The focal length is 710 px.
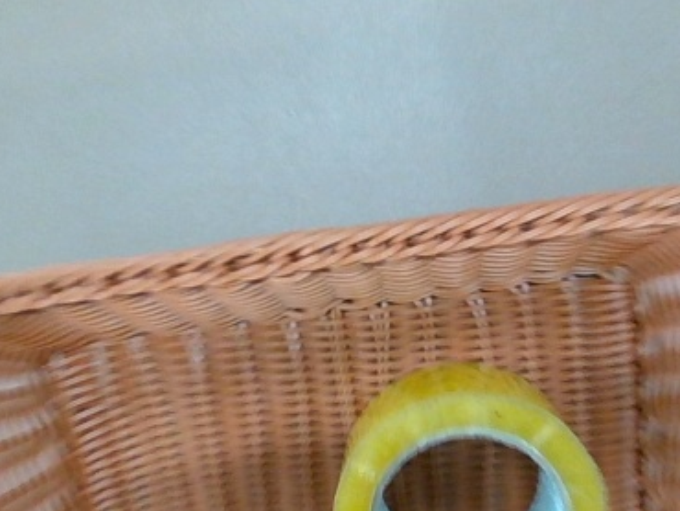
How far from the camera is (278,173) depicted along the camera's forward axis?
0.331m

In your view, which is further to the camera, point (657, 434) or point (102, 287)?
point (657, 434)

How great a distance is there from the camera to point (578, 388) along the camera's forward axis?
32.7cm

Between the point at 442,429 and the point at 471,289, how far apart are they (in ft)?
0.239

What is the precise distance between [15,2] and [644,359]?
12.86 inches

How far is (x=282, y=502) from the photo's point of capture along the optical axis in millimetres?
337

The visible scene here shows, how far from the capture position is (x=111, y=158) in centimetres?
33.4

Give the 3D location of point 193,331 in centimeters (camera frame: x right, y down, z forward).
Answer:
(-6.8, 3.6, 33.0)

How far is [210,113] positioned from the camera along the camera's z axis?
331 millimetres

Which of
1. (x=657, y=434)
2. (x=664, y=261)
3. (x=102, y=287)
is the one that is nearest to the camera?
(x=102, y=287)

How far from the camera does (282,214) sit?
333 mm

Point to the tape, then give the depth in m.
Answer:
[469,504], 0.334 m

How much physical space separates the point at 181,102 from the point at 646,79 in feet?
0.681

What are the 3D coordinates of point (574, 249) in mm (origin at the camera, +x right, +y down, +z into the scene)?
(95, -2, 290)

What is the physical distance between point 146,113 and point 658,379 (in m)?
0.262

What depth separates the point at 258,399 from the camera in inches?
13.11

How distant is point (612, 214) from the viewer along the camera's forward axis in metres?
0.266

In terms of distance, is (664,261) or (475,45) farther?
(475,45)
